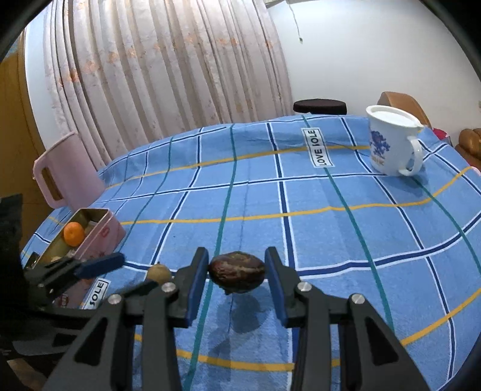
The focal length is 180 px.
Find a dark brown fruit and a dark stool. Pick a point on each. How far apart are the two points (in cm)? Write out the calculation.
Dark brown fruit: pixel (237, 271), depth ≈ 11.2 cm
Dark stool: pixel (320, 106), depth ≈ 154.2 cm
Difference across the image ≈ 137.6 cm
Depth difference = 154.2 − 11.2 = 143.0 cm
Straight-line distance = √(difference across the image² + depth difference²) = √(137.6² + 143.0²) = 198.5 cm
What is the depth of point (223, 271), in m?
0.113
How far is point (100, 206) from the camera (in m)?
0.365
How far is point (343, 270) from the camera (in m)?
0.132
